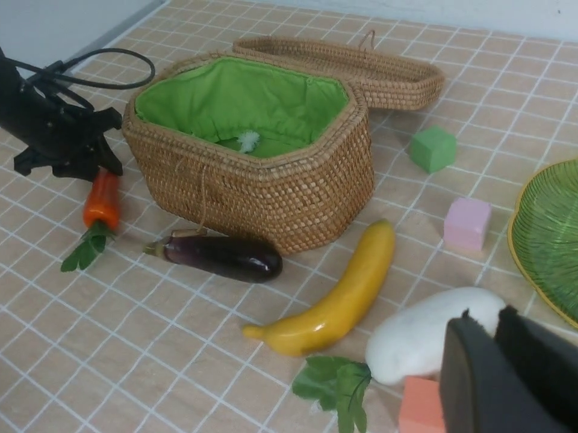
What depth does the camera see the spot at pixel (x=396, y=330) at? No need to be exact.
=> Around 17 in.
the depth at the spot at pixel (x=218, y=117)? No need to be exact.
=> About 27 in.
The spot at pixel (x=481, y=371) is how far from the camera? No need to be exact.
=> The spot at pixel (x=481, y=371) sits about 4 in away.
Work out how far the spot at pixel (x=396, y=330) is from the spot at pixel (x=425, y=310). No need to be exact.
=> roughly 1 in
